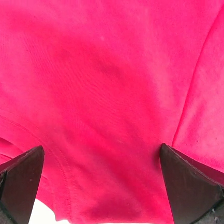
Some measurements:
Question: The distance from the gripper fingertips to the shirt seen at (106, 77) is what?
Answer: About 5.3 cm.

